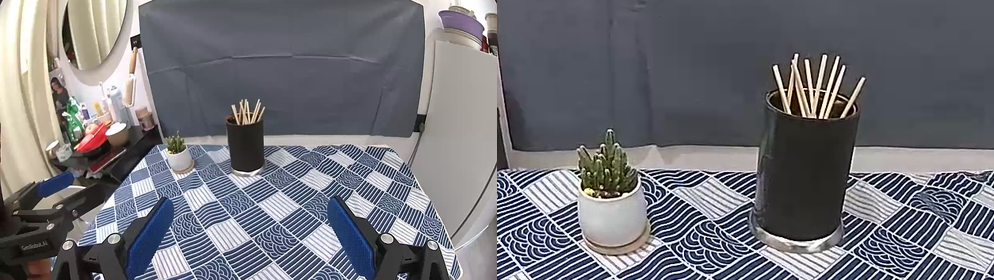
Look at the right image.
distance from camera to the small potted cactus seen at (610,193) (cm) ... 49.9
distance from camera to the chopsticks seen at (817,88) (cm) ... 57.0
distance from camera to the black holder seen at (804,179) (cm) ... 52.3
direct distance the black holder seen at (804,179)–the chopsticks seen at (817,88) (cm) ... 11.8
